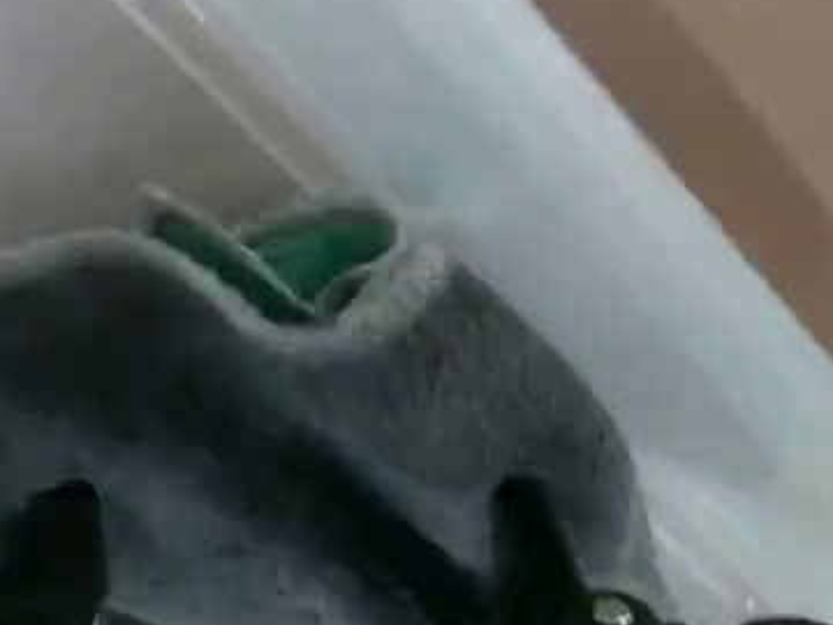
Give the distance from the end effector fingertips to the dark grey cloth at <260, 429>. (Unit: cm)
Around 2.9 cm

